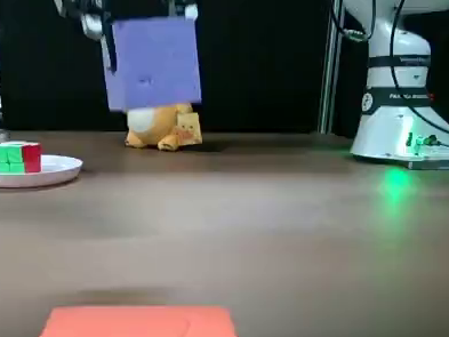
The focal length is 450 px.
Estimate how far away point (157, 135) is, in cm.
103.1
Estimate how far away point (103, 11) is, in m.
0.39
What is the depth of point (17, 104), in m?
1.46
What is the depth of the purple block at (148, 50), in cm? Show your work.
Actual size ≈ 7.7 cm
Edges: (146, 18), (154, 107)
Apparent size = √((154 - 146)² + (107 - 18)²) = 89 px
Depth = focal length · actual size / apparent size = 450 · 7.7 / 89 = 38.9 cm
